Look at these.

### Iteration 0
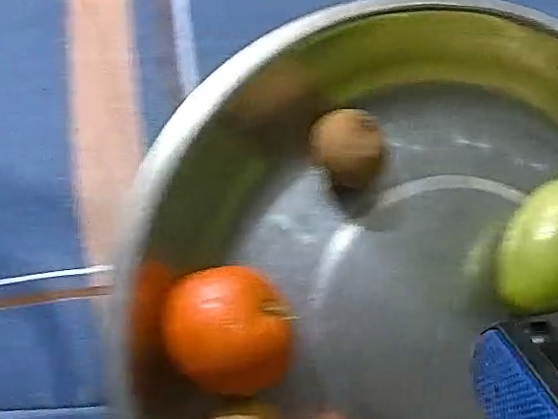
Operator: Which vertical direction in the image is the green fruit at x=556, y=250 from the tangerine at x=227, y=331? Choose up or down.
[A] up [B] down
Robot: A
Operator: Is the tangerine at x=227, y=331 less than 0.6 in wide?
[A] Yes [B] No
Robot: B

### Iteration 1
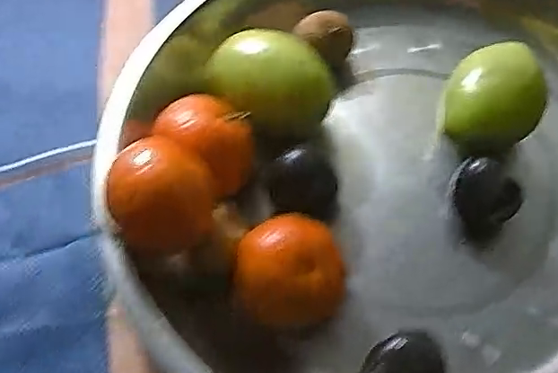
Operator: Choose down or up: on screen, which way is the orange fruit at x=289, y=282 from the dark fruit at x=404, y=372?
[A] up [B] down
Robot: A
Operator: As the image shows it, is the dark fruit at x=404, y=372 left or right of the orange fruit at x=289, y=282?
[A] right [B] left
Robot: A
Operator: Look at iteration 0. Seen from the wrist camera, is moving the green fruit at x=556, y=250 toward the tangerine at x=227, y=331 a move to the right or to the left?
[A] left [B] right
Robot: A
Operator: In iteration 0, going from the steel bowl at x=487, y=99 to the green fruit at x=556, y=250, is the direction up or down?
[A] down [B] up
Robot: A
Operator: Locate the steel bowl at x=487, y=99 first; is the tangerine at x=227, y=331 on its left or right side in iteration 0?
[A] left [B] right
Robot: A
